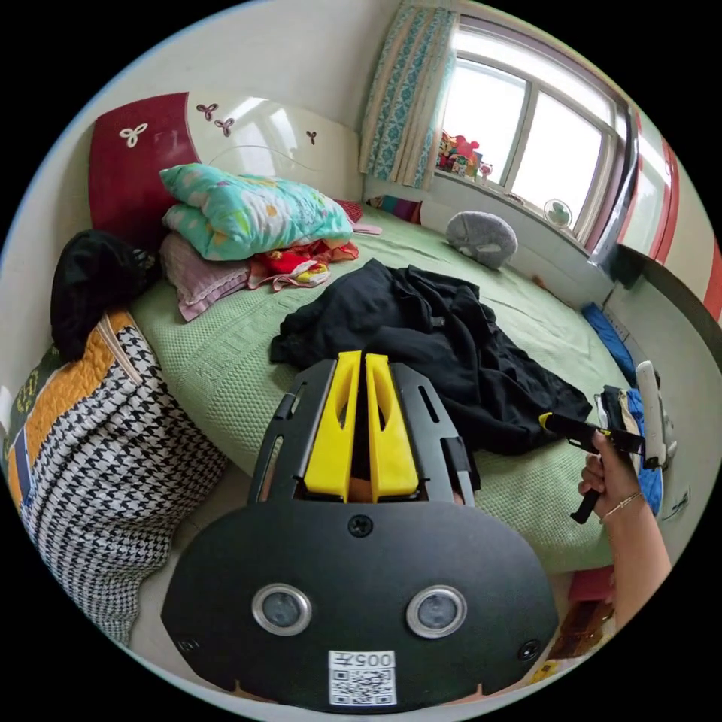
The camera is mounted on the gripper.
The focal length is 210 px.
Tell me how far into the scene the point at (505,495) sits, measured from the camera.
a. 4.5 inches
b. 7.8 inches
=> b
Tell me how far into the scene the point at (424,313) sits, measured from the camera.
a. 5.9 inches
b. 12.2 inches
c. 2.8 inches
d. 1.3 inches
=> b
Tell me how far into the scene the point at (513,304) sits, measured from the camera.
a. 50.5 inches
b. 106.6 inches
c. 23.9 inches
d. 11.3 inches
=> c
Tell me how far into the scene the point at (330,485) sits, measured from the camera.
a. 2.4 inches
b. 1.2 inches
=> a
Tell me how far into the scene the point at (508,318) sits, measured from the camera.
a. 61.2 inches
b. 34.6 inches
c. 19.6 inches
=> c
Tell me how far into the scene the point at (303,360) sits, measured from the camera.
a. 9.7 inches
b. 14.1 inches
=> a
